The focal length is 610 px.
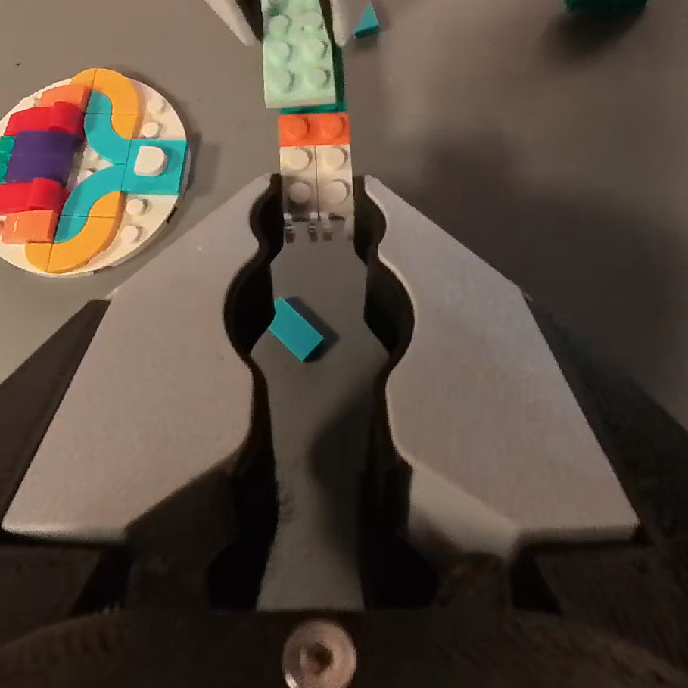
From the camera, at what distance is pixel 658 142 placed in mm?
158

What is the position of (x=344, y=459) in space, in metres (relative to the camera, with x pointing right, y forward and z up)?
(0.000, 0.150, -0.025)

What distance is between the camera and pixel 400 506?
0.255ft

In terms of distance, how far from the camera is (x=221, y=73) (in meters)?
0.17

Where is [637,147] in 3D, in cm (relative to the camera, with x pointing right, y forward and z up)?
(7.9, 15.9, 5.4)

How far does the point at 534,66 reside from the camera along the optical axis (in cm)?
16.6

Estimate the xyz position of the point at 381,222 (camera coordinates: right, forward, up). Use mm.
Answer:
(7, 116, 25)

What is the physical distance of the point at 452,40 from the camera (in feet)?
0.56

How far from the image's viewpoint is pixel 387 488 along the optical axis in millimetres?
79

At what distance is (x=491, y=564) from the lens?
6.5 cm

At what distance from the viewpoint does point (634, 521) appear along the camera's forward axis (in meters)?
0.07

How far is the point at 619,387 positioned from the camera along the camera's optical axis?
8.4cm
